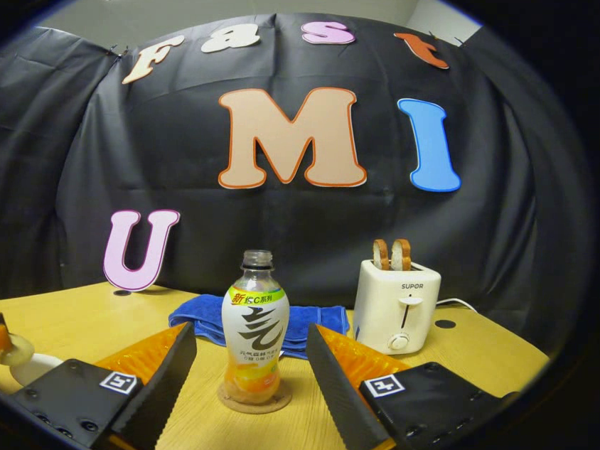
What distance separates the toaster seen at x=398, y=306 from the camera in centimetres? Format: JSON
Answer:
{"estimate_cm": 29.4}
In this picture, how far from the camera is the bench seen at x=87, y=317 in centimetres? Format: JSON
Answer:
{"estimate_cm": 29.8}
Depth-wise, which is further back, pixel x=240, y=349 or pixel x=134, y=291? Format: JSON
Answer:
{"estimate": "pixel x=134, y=291"}
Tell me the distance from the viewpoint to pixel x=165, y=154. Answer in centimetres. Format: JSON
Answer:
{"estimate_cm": 56.7}
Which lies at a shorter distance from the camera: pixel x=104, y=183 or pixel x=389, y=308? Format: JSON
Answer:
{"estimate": "pixel x=389, y=308"}
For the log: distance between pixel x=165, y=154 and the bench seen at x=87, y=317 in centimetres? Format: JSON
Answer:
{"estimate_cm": 56.3}
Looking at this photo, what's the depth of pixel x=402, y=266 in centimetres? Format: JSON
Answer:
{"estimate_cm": 38.1}
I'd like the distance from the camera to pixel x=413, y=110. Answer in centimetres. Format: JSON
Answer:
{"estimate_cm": 50.0}
